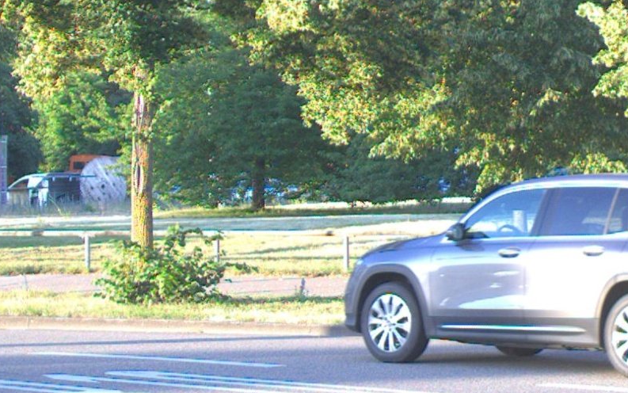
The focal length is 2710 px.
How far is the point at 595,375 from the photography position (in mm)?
22315

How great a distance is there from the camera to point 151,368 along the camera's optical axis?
2299cm

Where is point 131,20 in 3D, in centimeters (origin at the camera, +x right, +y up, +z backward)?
(-226, 216, -3364)

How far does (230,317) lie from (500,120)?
955 cm

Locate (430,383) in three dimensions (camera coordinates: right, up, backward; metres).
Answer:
(0.91, -1.45, -21.20)

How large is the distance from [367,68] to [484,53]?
14.4 ft

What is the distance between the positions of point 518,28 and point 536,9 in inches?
78.9

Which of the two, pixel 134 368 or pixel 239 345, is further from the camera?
pixel 239 345

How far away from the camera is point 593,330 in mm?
21885

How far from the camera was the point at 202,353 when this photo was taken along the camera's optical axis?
81.9 ft

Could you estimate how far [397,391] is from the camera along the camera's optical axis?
66.7 feet

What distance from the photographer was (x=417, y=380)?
70.8ft

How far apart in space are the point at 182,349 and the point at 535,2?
645 inches

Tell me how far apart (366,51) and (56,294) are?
5762mm

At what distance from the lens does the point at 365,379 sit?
70.9 ft

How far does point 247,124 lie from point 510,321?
55.2 m

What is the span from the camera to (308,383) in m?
21.3

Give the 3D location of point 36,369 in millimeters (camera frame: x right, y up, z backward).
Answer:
(-2330, -1444, -22803)

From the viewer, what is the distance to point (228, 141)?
78975 mm
